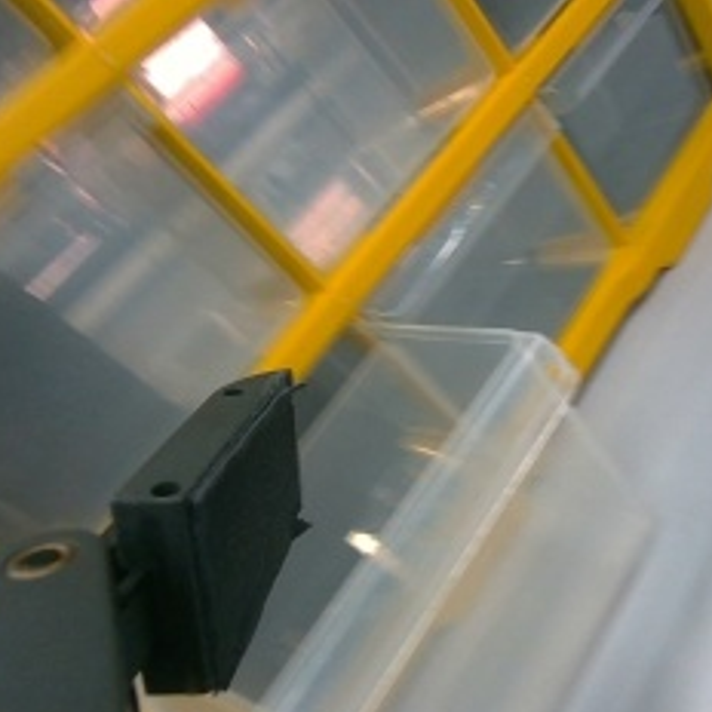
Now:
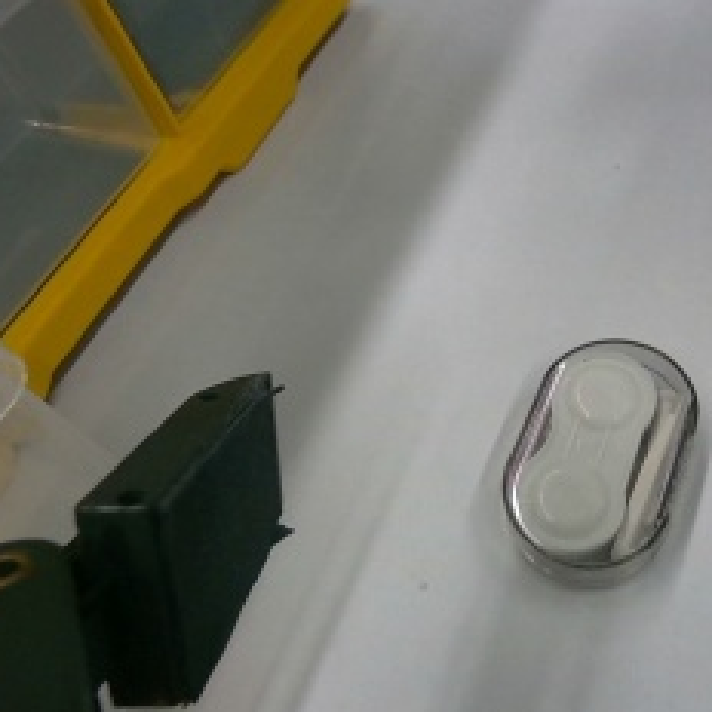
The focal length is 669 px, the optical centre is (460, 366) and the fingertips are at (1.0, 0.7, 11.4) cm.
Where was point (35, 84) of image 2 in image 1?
[520, 233]
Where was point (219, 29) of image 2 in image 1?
[649, 157]
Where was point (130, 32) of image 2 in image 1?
[592, 171]
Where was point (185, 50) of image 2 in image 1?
[627, 179]
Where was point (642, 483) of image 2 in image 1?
out of view
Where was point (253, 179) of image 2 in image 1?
[688, 269]
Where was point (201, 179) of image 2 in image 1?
[645, 276]
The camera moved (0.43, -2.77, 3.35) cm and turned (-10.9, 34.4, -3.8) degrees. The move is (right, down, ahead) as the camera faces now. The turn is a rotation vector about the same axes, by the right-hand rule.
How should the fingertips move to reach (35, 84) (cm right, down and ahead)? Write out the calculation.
Same point in image 1: (520, 233)
Lens distortion: too large to triangulate
Depth ~ 20.1 cm
Right of the camera ~ -12.9 cm
Down from the camera ~ -8.6 cm
Offset = (right, down, depth) - fingertips = (-12.9, -8.6, 20.1) - (1.0, 0.7, 11.4) = (-13.9, -9.3, 8.7) cm
If I closed now, would that point be between the fingertips? no
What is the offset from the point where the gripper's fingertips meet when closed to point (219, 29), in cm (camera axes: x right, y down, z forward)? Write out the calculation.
Same point in image 1: (649, 157)
Lens distortion: small, but the shift is too small to rely on once the turn is undone
Depth ~ 26.6 cm
Right of the camera ~ -9.7 cm
Down from the camera ~ -13.5 cm
Offset = (right, down, depth) - fingertips = (-9.7, -13.5, 26.6) - (1.0, 0.7, 11.4) = (-10.7, -14.2, 15.2) cm
If I closed now, would that point be between the fingertips? no
